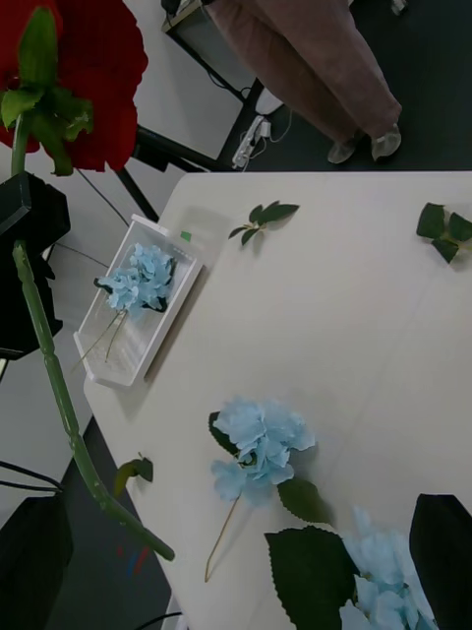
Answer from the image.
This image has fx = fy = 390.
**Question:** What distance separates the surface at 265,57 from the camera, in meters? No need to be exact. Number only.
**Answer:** 1.4

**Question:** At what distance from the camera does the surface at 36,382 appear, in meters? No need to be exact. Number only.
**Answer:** 2.5

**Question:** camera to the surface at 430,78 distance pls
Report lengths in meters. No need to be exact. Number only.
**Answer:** 1.6

